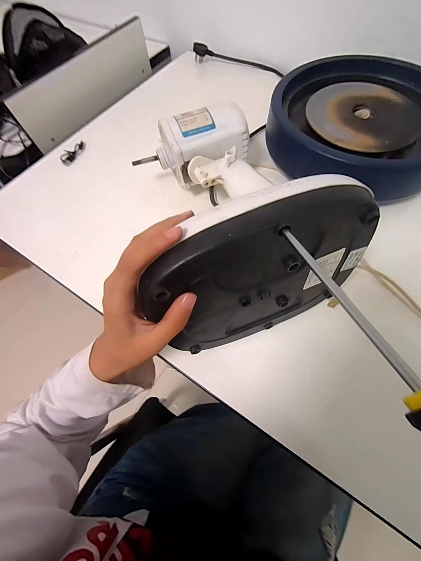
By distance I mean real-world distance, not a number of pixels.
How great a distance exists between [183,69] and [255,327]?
709mm

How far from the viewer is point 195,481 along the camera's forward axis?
0.383 meters

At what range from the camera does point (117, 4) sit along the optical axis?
831 mm

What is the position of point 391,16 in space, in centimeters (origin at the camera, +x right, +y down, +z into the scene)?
(35.5, -51.8, 46.1)

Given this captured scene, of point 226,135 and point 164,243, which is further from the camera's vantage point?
point 226,135

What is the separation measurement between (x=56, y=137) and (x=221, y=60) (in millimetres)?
467

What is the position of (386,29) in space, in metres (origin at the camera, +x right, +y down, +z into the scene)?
(0.353, -0.505, 0.472)

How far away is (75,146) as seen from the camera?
48.3 centimetres

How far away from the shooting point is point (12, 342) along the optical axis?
3.872ft

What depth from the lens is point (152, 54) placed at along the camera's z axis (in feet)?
2.183

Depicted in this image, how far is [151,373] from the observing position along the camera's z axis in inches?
11.81

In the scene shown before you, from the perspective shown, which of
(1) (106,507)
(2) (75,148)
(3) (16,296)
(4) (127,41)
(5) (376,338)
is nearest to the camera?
(5) (376,338)

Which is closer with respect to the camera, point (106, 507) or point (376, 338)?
point (376, 338)

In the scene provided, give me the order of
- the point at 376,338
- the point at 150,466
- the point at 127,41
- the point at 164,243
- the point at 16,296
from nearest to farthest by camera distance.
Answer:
1. the point at 376,338
2. the point at 164,243
3. the point at 150,466
4. the point at 127,41
5. the point at 16,296

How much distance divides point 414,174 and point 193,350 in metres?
0.403

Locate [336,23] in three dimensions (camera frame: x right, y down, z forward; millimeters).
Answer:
(270, -552, 505)

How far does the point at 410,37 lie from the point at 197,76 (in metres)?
0.451

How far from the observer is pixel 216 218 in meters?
0.163

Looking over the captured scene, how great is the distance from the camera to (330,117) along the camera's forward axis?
0.383 meters

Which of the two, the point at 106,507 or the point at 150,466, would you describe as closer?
the point at 106,507

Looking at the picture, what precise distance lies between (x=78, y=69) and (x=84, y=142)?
179mm

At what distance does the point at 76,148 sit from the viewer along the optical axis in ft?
1.595

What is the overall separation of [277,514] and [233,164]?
1.679 ft
